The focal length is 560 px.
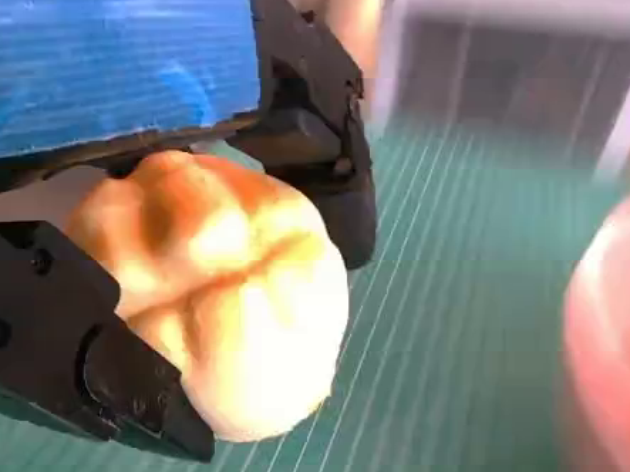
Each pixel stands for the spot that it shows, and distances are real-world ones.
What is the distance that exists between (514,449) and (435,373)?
0.048m

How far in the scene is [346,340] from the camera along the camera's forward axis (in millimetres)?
296

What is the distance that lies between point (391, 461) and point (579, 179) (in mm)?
293

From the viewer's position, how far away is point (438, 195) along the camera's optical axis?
1.354ft

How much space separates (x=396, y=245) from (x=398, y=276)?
1.18 inches

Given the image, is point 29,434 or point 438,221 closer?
point 29,434

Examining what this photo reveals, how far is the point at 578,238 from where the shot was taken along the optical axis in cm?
38.2

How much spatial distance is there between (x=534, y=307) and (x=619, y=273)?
4.24 inches

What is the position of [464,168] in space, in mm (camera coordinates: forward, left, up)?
(446, -115, 53)

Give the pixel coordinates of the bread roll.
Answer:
[219, 286]

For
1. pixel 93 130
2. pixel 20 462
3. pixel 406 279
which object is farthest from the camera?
pixel 406 279

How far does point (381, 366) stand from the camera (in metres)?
0.285

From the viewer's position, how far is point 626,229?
22.3 cm

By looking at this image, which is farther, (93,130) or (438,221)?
(438,221)

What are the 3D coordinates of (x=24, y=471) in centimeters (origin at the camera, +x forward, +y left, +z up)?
(22.3, 12.1, -9.8)

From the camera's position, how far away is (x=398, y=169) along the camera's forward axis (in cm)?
43.9

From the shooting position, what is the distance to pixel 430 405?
268mm

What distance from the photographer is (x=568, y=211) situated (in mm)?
407
